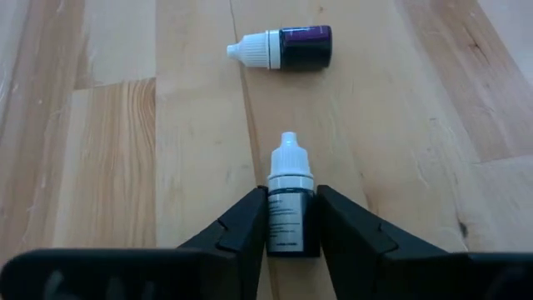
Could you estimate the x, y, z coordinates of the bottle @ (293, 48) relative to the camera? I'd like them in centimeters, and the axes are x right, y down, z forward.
(1.1, -4.6, 11.9)

